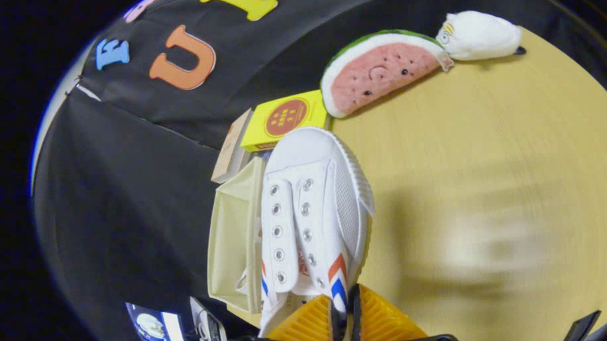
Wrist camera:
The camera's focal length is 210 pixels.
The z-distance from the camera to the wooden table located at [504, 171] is 134 millimeters.
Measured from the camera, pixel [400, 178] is 228 millimeters away.
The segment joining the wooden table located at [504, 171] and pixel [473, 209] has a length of 56 millimeters.
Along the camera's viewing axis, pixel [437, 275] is 142 millimeters out.
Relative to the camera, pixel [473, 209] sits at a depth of 146 millimeters.
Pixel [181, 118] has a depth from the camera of 826 millimeters.
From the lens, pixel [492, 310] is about 81 millimeters away.
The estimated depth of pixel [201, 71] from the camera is 631 millimeters.
